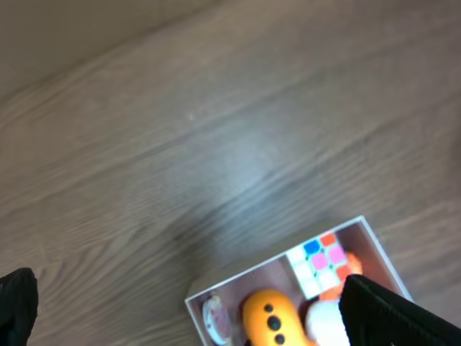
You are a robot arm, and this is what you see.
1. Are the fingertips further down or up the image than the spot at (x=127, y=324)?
up
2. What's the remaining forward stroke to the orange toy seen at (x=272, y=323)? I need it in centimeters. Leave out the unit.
14.5
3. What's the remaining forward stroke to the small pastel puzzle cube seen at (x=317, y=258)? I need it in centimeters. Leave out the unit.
18.6
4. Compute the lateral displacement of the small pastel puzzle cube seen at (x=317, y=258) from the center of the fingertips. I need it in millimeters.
133 to the right
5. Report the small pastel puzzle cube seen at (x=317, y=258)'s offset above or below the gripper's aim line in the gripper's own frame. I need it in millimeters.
153 down
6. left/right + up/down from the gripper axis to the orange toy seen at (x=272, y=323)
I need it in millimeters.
82 to the right and 202 down
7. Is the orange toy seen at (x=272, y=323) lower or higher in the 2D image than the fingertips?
lower
